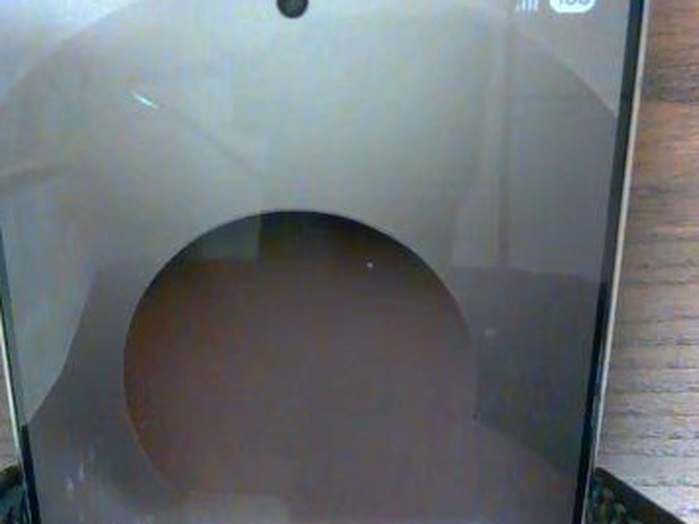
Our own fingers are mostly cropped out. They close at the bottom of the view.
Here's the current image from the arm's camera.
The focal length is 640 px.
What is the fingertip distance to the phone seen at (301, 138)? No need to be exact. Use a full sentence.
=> From the fingertips, the distance to the phone seen at (301, 138) comes to 2 in.
